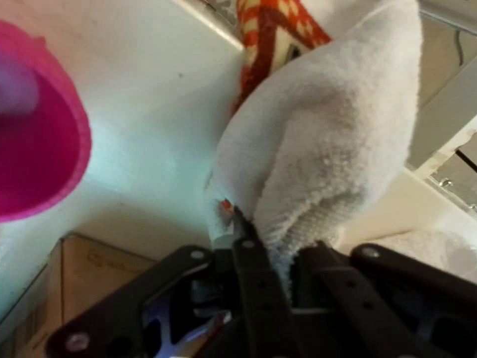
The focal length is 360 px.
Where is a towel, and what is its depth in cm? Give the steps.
Pixel: (313, 147)
Endpoints: (228, 122), (407, 153)
Span in the image = √((407 - 228)² + (153 - 122)²) = 182 px
True span ≈ 6.2 cm
Depth = focal length · true span / span in the image = 360 · 6.2 / 182 = 12.3 cm
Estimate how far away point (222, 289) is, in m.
0.122
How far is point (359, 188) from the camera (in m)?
0.118
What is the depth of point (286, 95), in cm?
11.9
